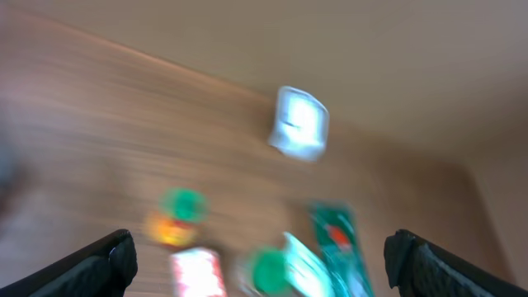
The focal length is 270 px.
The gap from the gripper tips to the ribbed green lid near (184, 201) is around 419 millimeters.
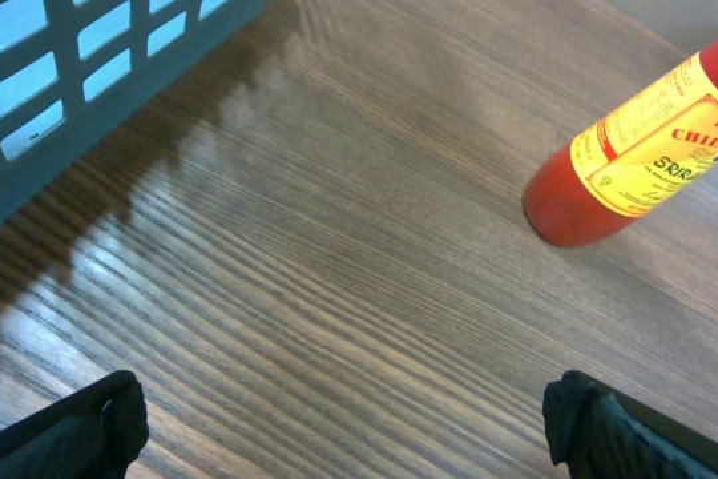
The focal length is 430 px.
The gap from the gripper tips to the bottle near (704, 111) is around 207 millimeters.
